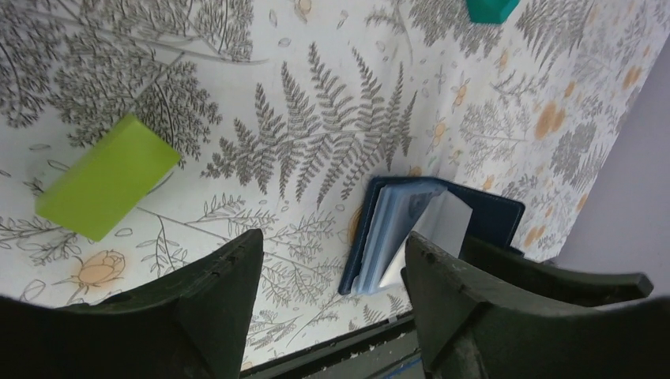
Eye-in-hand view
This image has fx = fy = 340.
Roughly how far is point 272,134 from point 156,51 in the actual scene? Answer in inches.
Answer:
~2.6 inches
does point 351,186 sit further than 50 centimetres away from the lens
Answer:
nope
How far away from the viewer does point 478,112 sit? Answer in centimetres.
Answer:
Estimated at 30.6 centimetres.
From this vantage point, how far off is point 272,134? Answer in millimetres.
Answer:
186 millimetres or so.
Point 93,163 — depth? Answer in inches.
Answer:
Somewhere near 5.0 inches.
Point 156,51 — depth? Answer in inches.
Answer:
Point 156,51 sits about 5.4 inches away.
